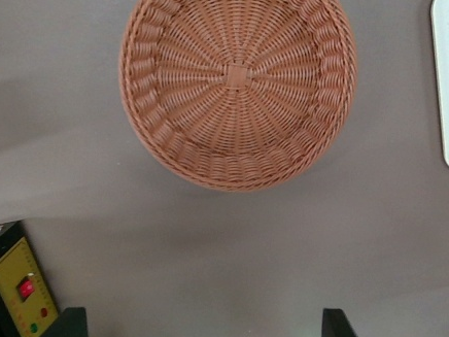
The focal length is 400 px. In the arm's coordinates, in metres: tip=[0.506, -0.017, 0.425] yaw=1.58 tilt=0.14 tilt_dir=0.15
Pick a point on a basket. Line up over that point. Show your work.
Basket: at (238, 53)
Where the gripper would land: (220, 136)
Error right in the picture: about 0.025 m
Error up in the picture: about 0.110 m
Picture right, in the arm's axes = (cos(yaw), sin(yaw)) = (cos(1.58), sin(1.58)) = (-0.009, 1.000)
Picture up, in the arm's axes = (-sin(yaw), cos(yaw)) = (-1.000, -0.009)
Move = error right * picture right + error up * picture up = 0.025 * (-0.009, 1.000) + 0.110 * (-1.000, -0.009) = (-0.110, 0.024) m
New position = tip + move = (0.506, -0.017) + (-0.110, 0.024) = (0.396, 0.007) m
Distance to move = sqrt((-0.110)^2 + 0.024^2) = 0.113 m
Lined up before moving (within 0.02 m)? 0.113 >= 0.02, so no
